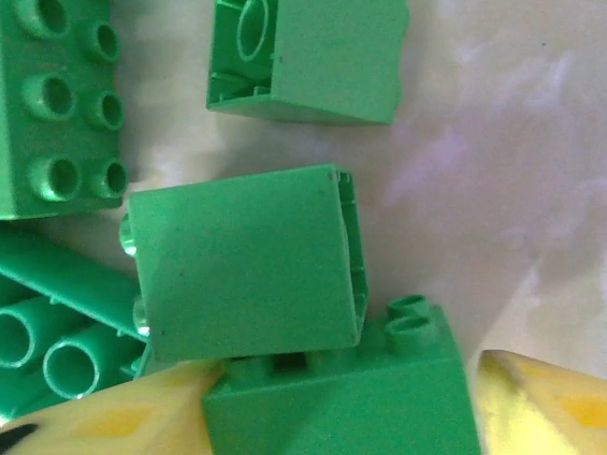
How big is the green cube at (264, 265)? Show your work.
Physical span ≈ 4.5 cm
Endpoints: (140, 283), (362, 252)
Span in pixels = √((362 - 140)² + (283 - 252)²) = 224 px
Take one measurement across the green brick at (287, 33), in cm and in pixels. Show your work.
Physical span ≈ 4.1 cm
Endpoints: (214, 28), (402, 42)
Span in pixels = √((402 - 214)² + (42 - 28)²) = 189 px
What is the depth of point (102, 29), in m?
0.10
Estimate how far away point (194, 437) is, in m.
0.07
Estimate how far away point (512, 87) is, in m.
0.10
